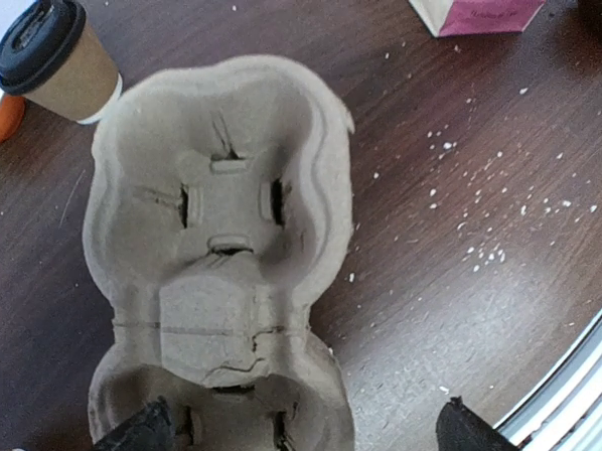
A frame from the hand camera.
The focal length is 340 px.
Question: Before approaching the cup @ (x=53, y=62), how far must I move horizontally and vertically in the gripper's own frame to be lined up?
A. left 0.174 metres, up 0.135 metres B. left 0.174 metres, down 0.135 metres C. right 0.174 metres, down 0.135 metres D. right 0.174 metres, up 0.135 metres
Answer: A

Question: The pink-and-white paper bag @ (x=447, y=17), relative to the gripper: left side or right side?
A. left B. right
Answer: B

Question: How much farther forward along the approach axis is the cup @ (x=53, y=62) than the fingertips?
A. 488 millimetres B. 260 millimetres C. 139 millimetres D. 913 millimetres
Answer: C

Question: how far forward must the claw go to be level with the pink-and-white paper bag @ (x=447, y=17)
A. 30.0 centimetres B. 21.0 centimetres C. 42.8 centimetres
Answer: B

